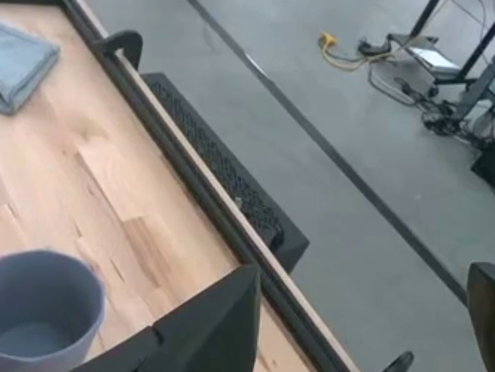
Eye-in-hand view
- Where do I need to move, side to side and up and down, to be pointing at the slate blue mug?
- Move 9.5 in left and 6.6 in down.
